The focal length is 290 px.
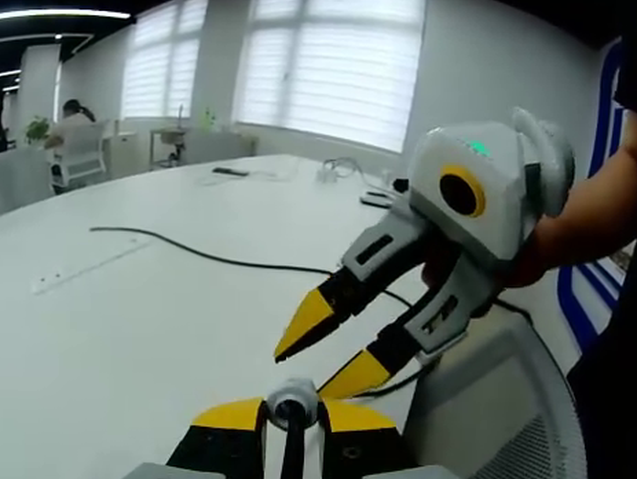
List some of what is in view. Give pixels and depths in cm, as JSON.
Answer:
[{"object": "gland", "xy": [293, 406], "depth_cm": 10.2}]

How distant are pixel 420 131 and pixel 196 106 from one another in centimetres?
254.6

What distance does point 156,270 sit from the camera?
470 millimetres

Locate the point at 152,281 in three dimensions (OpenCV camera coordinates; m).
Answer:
(-0.286, 0.067, 0.439)

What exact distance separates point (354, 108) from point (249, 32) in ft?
4.944

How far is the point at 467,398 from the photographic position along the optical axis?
0.272m

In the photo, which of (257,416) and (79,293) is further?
(79,293)

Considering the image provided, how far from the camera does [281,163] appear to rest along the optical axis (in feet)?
5.823

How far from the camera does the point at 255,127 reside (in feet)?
9.202

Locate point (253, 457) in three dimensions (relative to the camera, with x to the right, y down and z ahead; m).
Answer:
(-0.017, 0.060, 0.063)

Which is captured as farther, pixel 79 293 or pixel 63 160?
pixel 63 160

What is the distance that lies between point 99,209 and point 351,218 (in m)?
0.802

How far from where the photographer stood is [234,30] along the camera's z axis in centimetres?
257.8

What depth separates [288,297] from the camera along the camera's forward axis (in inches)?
18.94

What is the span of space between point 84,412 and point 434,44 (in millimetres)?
2743

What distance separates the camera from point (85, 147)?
2.146 metres

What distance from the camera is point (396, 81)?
2161 millimetres

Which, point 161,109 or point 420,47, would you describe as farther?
point 161,109
